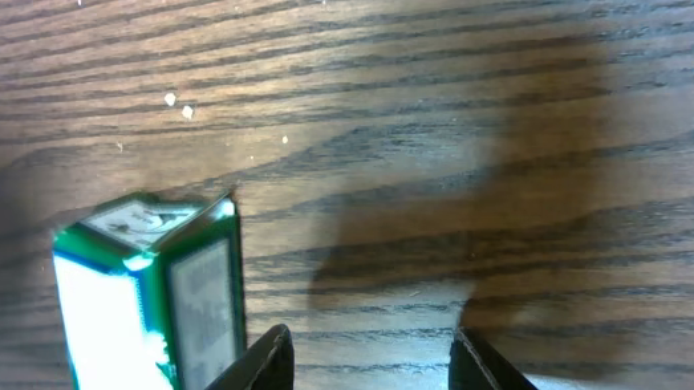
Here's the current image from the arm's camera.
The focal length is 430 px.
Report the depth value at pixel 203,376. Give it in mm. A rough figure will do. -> 103 mm.
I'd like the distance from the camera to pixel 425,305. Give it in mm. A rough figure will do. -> 97 mm.
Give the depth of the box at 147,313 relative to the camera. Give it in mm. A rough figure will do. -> 91 mm.
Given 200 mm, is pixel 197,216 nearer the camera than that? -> Yes.
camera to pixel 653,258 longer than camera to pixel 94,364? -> No.
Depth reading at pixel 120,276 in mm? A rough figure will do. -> 89 mm.
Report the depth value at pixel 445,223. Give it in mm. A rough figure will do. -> 90 mm.
